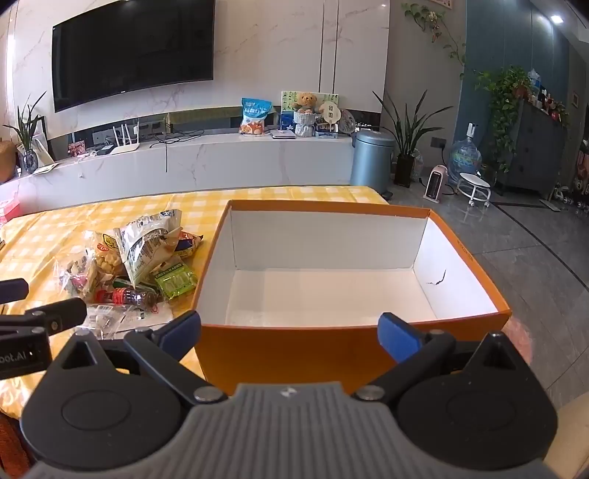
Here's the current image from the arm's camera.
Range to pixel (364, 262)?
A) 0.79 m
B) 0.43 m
B

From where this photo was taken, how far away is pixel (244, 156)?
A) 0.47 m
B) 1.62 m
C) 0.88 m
B

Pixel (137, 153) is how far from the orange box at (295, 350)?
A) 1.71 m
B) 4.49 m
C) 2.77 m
A

